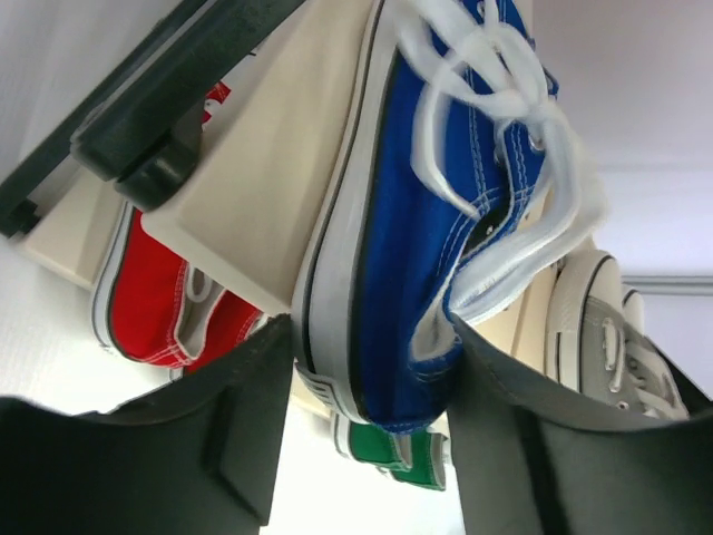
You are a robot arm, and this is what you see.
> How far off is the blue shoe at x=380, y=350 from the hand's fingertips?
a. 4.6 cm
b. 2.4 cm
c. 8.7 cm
b
